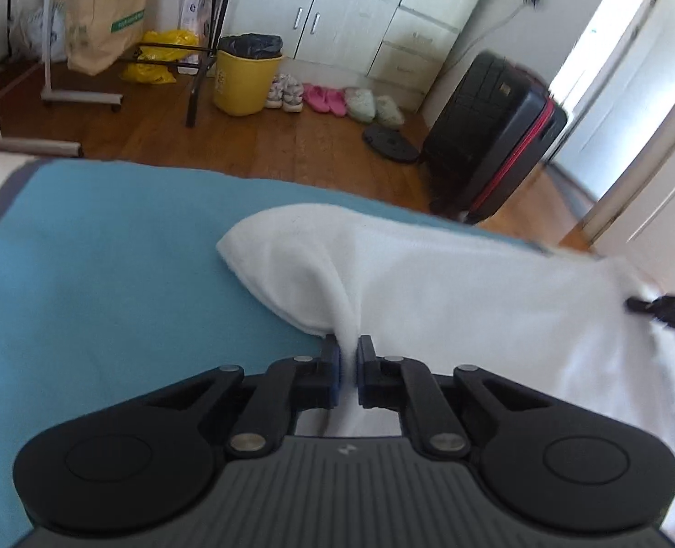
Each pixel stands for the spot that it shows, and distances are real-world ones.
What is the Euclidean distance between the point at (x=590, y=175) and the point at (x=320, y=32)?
2184 mm

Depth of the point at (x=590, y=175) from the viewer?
1989 mm

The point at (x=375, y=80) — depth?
1375 mm

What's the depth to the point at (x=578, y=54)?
711 mm

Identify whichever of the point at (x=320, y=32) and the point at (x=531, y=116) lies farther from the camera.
the point at (x=320, y=32)

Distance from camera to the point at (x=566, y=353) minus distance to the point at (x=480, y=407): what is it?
143 mm

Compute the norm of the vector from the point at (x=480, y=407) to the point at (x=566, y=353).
204 mm

